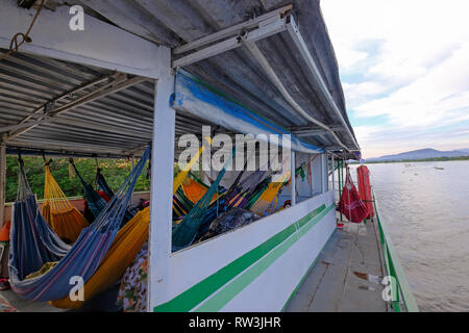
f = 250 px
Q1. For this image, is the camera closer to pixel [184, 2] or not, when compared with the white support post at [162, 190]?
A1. yes

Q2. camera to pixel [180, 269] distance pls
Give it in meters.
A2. Roughly 2.120 meters from the viewpoint.

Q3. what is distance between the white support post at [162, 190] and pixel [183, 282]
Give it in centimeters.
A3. That's roughly 83.3 centimeters.

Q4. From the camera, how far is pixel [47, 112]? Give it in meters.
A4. It's roughly 2.882 meters from the lens.

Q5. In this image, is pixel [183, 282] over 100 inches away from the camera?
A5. no

